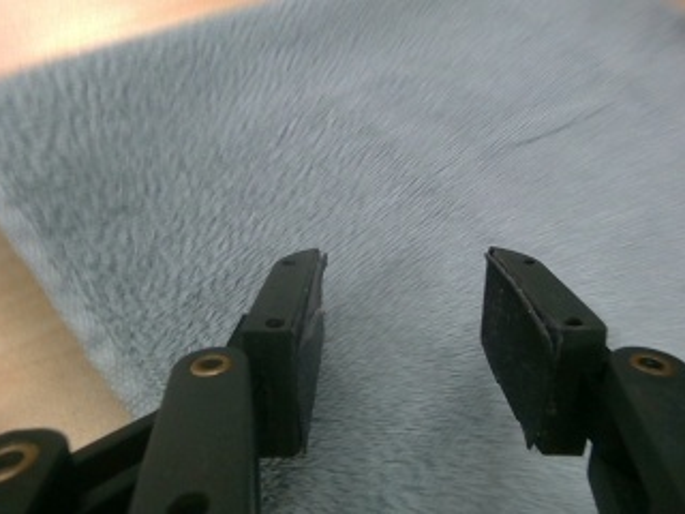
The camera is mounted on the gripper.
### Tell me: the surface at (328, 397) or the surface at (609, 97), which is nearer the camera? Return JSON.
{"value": "surface at (328, 397)"}

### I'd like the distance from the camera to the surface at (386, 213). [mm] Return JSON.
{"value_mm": 148}

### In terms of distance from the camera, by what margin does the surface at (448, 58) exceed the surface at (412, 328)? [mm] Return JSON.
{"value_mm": 83}

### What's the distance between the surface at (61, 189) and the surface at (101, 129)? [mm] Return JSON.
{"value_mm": 25}

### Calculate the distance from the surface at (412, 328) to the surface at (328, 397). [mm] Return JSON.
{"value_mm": 31}

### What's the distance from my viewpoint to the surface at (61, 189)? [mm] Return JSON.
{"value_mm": 115}

